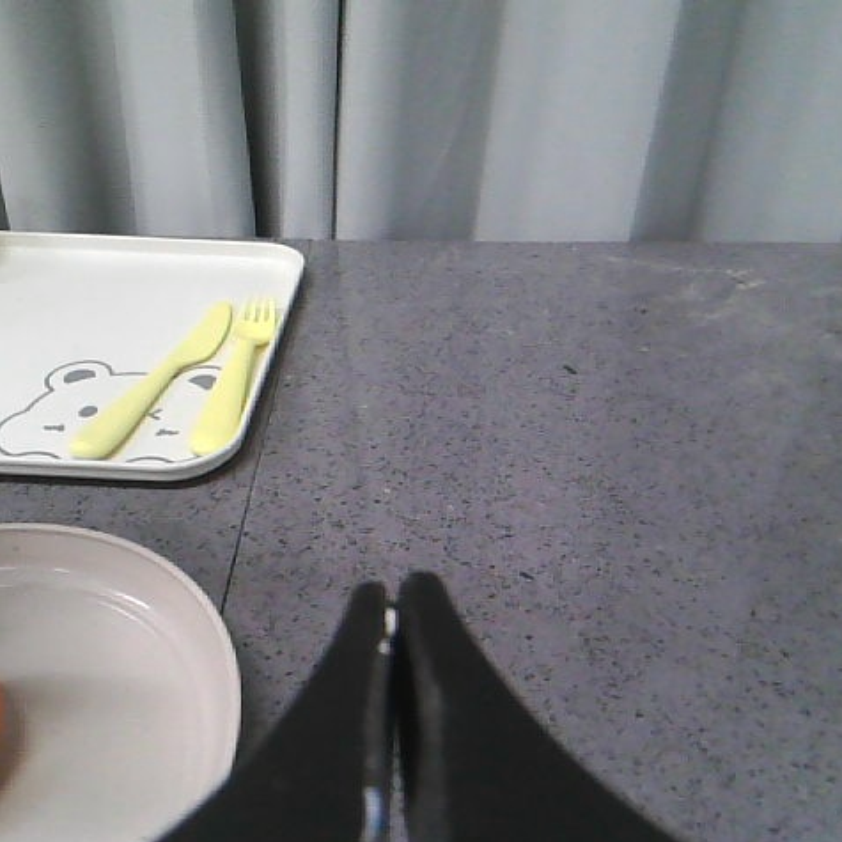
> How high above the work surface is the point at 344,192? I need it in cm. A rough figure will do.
It's 3 cm up.
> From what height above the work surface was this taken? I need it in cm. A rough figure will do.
It's 26 cm up.
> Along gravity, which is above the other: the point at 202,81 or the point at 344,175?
It's the point at 202,81.
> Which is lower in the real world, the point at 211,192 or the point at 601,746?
The point at 601,746 is lower.
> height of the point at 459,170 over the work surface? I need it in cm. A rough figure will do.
Its height is 5 cm.
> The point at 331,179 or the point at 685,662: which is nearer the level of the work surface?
The point at 685,662 is lower.
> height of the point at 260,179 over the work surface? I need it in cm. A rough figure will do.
It's 4 cm up.
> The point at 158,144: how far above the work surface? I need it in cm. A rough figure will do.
Its height is 7 cm.
